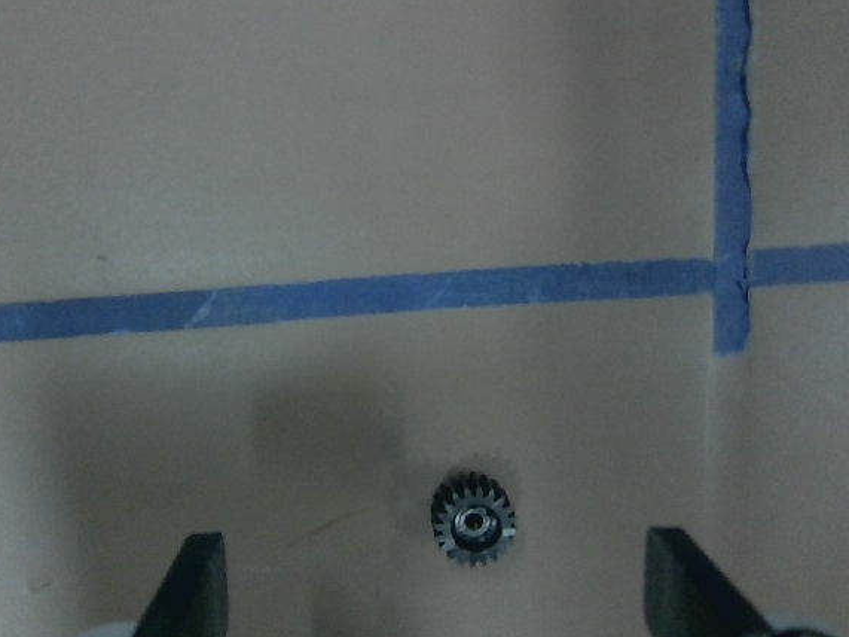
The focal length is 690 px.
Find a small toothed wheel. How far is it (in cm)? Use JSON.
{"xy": [473, 517], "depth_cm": 18.4}
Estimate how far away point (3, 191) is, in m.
0.175
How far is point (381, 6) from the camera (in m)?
0.170
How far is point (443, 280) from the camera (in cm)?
18.0
